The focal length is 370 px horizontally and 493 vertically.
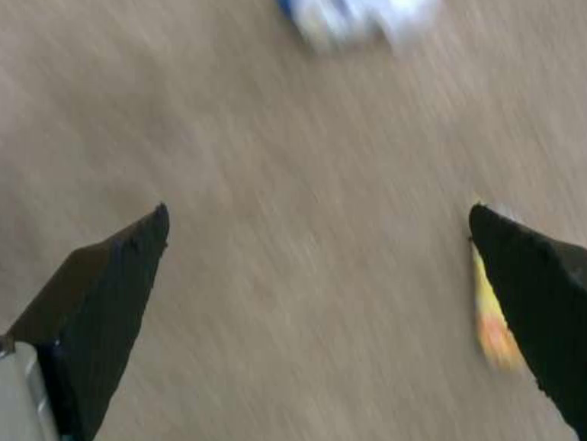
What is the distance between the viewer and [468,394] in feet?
1.07

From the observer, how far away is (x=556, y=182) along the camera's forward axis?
13.92 inches

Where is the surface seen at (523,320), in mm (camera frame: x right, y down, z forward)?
(61, 20, 97)

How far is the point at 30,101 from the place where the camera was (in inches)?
16.48

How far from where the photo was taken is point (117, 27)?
427 mm

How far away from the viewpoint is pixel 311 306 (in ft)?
1.15

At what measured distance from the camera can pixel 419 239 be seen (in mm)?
354

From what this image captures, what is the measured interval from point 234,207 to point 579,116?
1.154ft

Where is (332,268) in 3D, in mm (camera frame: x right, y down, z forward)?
(37, 35, 356)

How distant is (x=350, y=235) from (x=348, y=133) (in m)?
0.08

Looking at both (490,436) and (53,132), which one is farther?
(53,132)

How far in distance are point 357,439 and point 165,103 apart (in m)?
0.32

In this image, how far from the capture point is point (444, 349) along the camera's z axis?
33.4cm

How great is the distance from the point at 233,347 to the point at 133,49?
27.9 centimetres

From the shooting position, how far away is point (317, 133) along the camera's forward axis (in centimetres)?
38.3

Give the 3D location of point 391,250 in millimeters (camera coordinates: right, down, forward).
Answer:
(94, 22, 354)

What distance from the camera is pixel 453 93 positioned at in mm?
379

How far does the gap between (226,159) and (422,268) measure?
21.3cm

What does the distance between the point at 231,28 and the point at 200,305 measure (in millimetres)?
232
